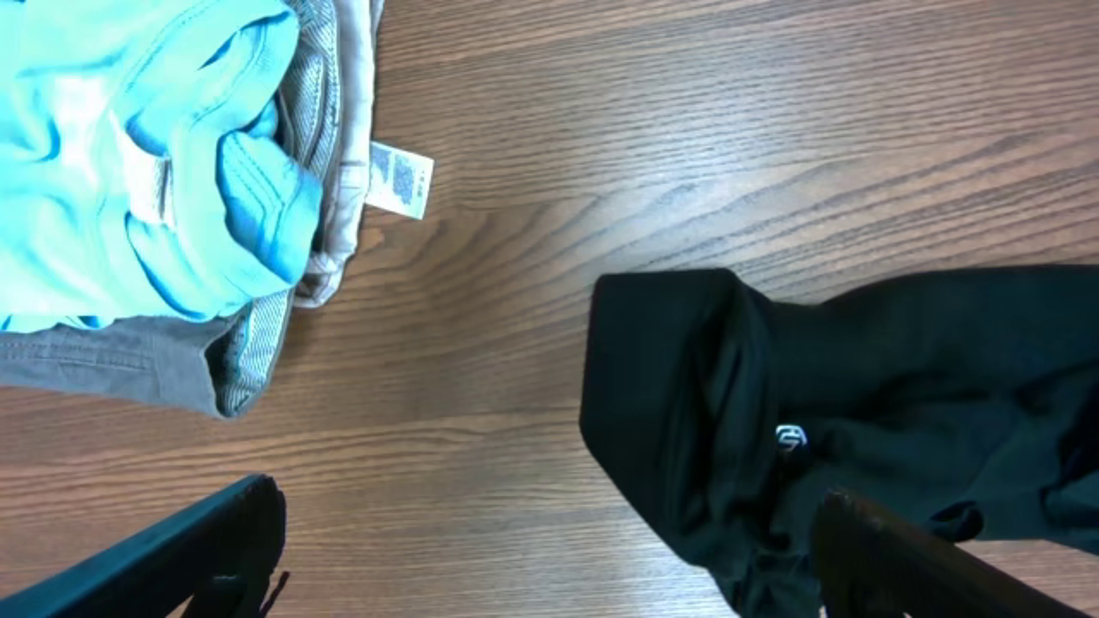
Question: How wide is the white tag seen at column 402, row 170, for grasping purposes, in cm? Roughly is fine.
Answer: 3

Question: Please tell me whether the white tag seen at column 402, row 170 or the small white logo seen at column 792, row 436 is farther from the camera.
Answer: white tag

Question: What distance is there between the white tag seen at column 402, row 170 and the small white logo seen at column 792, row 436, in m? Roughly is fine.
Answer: 0.26

